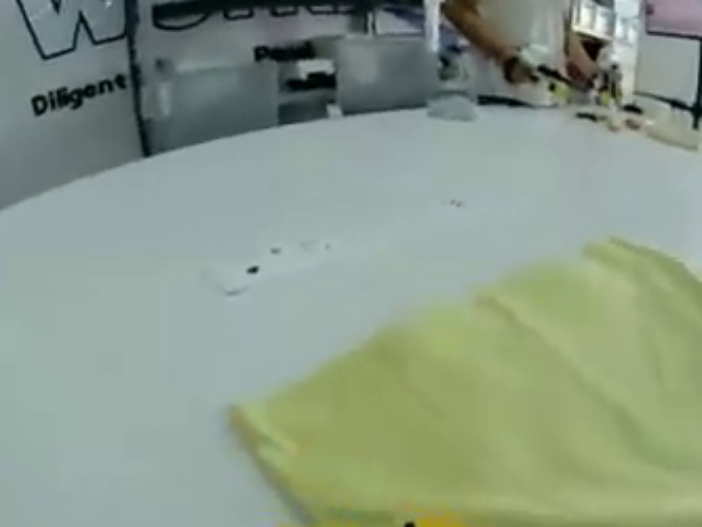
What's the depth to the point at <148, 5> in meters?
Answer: 1.461 m
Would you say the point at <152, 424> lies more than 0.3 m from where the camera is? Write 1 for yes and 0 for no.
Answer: 0
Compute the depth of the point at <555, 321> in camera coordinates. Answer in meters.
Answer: 0.259 m
